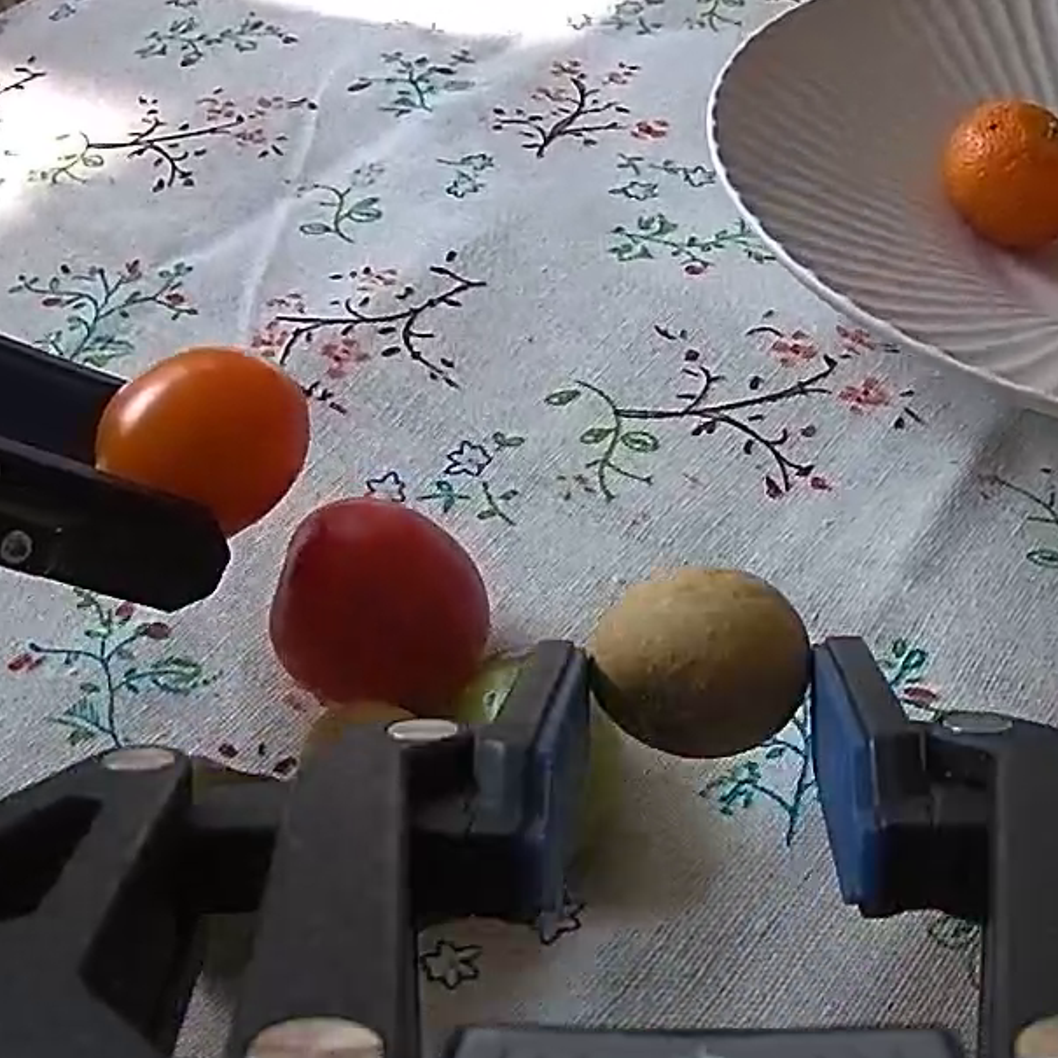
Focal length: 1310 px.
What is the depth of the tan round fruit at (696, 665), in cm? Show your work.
Physical size ≈ 2.1 cm
Endpoints: (690, 760), (703, 568)
Apparent size = √((703 - 690)² + (760 - 568)²) = 192 px
Distance = focal length · physical size / apparent size = 1310 · 2.1 / 192 = 14.3 cm
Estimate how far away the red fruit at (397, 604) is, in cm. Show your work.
Physical size ≈ 3.7 cm
Endpoints: (273, 594), (491, 612)
Apparent size = √((491 - 273)² + (612 - 594)²) = 219 px
Distance = focal length · physical size / apparent size = 1310 · 3.7 / 219 = 22.1 cm
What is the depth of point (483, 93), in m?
0.38
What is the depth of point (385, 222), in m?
0.33
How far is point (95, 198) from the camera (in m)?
0.33
